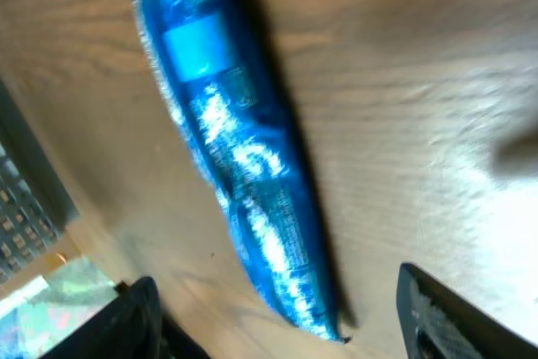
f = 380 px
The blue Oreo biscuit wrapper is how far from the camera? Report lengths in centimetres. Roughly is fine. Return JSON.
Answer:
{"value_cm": 13}
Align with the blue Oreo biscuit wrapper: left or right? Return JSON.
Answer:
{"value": "left"}
